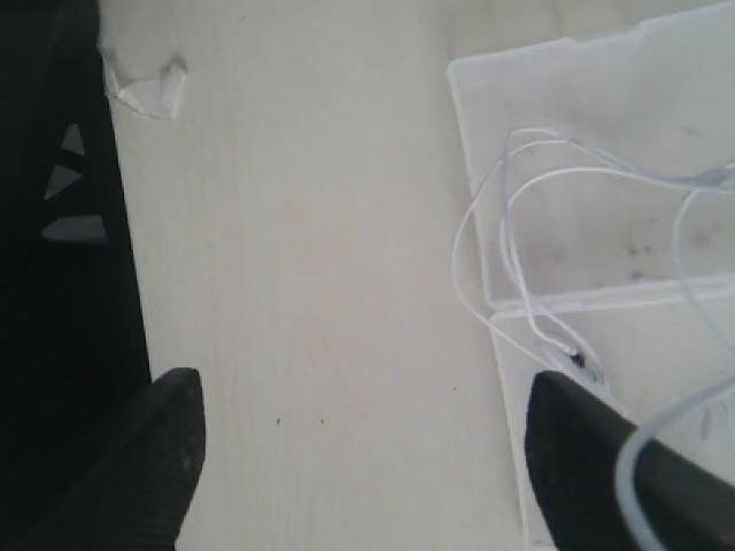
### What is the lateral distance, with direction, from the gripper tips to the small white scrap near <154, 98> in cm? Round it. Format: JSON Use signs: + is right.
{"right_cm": -9}

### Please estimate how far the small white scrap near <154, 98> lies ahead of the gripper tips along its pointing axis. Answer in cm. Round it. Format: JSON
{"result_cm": 16}

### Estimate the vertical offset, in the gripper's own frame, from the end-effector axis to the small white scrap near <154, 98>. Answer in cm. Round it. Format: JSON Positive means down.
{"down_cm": -5}

